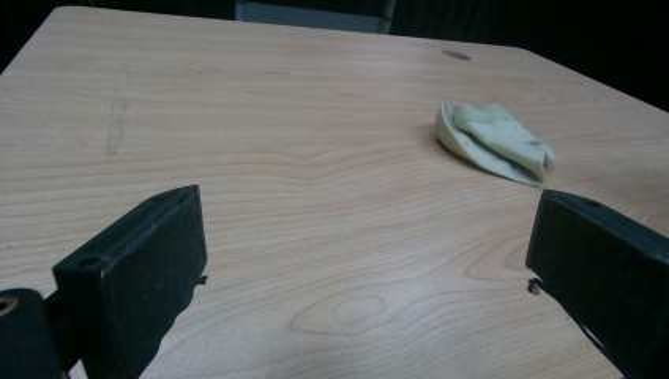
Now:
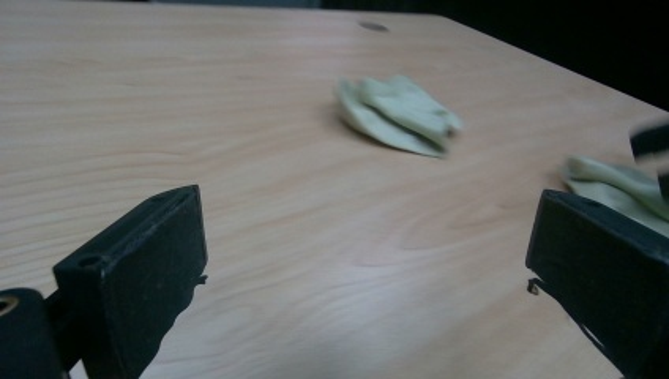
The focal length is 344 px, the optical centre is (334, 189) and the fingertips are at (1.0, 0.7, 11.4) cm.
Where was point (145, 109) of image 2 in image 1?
[266, 116]
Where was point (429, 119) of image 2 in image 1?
[525, 148]
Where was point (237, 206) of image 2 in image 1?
[353, 208]
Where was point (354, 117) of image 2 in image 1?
[454, 140]
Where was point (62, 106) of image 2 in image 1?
[201, 107]
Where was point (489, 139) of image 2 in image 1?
[584, 174]
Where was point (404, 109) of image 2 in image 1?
[500, 137]
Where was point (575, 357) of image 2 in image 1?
out of view
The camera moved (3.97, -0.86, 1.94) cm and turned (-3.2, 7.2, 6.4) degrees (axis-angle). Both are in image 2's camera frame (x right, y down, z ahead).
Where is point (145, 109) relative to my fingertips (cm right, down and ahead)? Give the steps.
Match in image 1: (266, 116)
Lens distortion: small
Corrected for the turn = (266, 116) rotated by (3.2, -7.2, -6.4) degrees = (209, 104)
Shift in x = 209 - 145 = 64 px
Pixels from centre = 209 - 334 = -125 px
Depth = (focal length × move right - pixels from centre × move ahead) / shift = (344 × 3.97 - (-125) × 1.94) / 64 = (1365.68 - (-242.5)) / 64 = 1608.18 / 64 = 25.1 cm
Right of the camera ≈ -13.9 cm
Down from the camera ≈ -5.9 cm
From the fingertips = (right, down, depth) - fingertips = (-13.9, -5.9, 25.1) - (1.0, 0.7, 11.4) = (-14.9, -6.6, 13.7) cm
Between the fingers? no
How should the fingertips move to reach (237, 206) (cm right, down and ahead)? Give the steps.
Match in image 1: (353, 208)
Lens distortion: small
Corrected for the turn = (353, 208) rotated by (3.2, -7.2, -6.4) degrees = (311, 189)
Shift in x = 311 - 237 = 74 px
Pixels from centre = 311 - 334 = -23 px
Depth = (focal length × move right - pixels from centre × move ahead) / shift = (344 × 3.97 - (-23) × 1.94) / 74 = (1365.68 - (-44.62)) / 74 = 1410.3 / 74 = 19.1 cm
Right of the camera = (x - centre x) × depth / focal length = (237 - 334) × 19.1 / 344 = -5.4 cm
Down from the camera = (y - centre y) × depth / focal length = (206 - 189) × 19.1 / 344 = 0.9 cm
From the fingertips = (right, down, depth) - fingertips = (-5.4, 0.9, 19.1) - (1.0, 0.7, 11.4) = (-6.4, 0.2, 7.7) cm
Between the fingers? no
